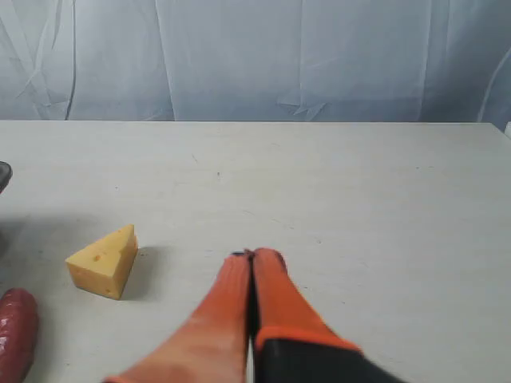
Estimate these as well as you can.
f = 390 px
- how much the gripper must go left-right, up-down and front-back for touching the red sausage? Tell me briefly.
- 176mm left, 143mm down and 135mm forward, relative to the hand.
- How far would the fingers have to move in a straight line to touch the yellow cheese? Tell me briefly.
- Roughly 272mm.
